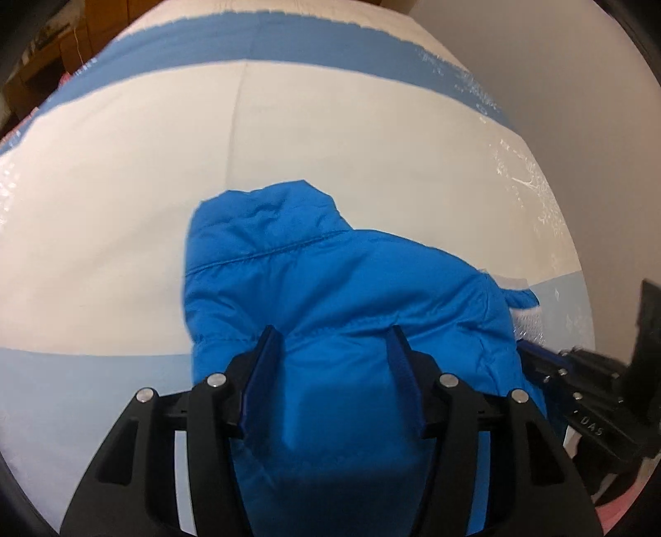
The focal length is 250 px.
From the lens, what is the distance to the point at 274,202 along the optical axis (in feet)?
0.42

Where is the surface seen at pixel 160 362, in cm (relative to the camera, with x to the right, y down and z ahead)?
(-11.7, 6.1, 13.7)

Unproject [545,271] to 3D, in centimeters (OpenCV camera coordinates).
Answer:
(32.2, -0.3, 27.8)

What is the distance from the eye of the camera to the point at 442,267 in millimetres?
118

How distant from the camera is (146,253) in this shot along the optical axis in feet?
0.50

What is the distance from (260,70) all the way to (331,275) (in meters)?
0.30

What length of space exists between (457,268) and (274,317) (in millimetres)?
96

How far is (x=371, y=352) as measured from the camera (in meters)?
0.11

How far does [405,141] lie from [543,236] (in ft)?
0.93

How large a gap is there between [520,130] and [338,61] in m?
0.51

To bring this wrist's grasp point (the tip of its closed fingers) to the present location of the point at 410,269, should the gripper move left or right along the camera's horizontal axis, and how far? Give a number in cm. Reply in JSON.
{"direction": "right", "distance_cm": 3.8}

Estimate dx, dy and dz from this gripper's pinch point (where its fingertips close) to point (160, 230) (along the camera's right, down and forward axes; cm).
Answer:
(-13.1, -6.8, 3.0)

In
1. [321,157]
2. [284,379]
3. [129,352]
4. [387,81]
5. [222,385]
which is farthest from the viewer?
[387,81]

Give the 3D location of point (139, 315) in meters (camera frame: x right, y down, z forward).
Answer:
(-0.137, 0.030, 0.140)

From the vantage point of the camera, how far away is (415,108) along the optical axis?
292mm

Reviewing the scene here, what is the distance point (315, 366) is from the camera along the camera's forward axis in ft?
0.36

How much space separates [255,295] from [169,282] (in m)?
0.09

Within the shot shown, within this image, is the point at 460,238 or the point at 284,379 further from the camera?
the point at 460,238

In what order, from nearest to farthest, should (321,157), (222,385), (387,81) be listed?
(222,385), (321,157), (387,81)

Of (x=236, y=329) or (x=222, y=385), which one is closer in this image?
(x=222, y=385)

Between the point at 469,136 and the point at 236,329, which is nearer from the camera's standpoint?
the point at 236,329

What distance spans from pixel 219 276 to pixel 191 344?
6.9 cm

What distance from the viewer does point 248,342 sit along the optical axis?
113 millimetres

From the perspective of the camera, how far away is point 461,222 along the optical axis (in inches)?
9.60

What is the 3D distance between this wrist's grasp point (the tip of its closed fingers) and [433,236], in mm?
153

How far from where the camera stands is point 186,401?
0.225 ft

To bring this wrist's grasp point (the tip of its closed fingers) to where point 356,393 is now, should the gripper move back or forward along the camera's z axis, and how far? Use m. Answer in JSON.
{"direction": "back", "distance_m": 0.027}
